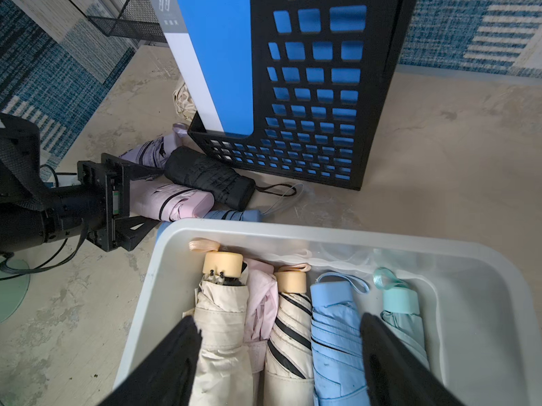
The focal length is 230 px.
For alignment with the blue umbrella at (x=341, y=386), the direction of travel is right.
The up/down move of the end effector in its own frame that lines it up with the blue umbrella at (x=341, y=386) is 16.4cm down.
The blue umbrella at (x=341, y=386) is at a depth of 22.3cm.
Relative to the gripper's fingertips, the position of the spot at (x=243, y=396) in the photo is lower.
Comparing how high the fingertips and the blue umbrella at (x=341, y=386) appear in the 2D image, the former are higher.
